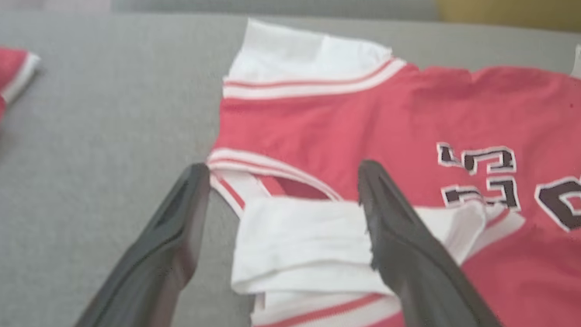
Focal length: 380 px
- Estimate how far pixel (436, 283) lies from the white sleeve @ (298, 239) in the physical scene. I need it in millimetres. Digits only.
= 121
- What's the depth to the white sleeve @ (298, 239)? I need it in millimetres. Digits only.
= 189
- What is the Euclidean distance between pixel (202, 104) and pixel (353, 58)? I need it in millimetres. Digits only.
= 140
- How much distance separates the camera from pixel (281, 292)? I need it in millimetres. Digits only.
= 178
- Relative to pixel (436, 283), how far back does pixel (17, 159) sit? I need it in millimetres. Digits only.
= 153
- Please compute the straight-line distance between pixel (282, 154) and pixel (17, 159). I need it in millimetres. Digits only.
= 163
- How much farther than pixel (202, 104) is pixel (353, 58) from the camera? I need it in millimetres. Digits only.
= 50
